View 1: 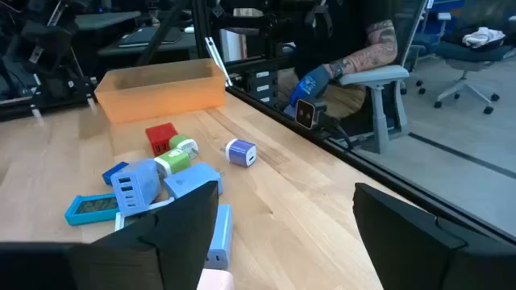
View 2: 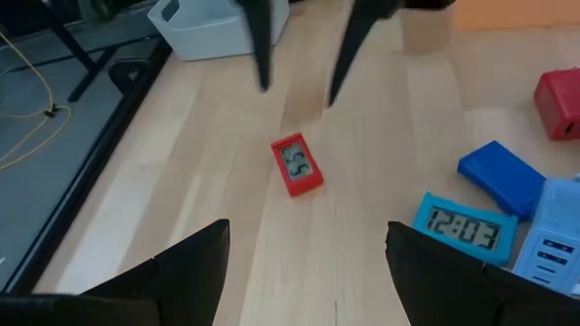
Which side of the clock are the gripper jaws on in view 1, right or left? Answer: Right.
